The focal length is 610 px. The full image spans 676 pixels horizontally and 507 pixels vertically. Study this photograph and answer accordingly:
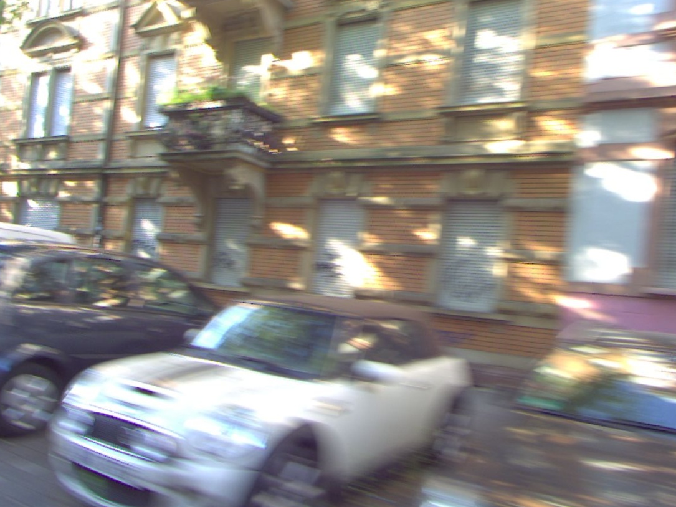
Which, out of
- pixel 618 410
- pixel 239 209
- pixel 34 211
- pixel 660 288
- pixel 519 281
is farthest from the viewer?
pixel 34 211

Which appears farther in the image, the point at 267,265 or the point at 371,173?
the point at 267,265

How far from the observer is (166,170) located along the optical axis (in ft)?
48.6

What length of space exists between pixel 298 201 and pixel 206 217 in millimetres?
2618

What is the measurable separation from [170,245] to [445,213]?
692 cm

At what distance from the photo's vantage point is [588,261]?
30.6ft

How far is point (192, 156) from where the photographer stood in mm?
12924

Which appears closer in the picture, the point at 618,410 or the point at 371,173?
the point at 618,410

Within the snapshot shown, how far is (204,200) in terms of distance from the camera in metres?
14.1

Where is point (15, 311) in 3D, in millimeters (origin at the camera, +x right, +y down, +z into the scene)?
(-2617, 455, 5080)

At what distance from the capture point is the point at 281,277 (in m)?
12.7

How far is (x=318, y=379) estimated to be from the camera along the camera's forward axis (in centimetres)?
409

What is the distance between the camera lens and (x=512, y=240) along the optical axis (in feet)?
33.4

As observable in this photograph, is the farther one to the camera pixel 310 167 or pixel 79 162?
pixel 79 162

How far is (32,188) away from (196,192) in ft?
21.1

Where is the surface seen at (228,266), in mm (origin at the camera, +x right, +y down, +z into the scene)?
(-2415, 301, 13746)

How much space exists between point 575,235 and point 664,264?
135cm

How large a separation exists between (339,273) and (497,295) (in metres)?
3.31

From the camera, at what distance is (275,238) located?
1294cm

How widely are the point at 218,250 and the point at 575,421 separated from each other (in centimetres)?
1158

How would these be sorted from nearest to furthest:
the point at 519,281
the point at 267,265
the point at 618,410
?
the point at 618,410 < the point at 519,281 < the point at 267,265

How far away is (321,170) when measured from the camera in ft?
40.8

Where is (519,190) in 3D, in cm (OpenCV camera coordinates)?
(301, -101, 1019)
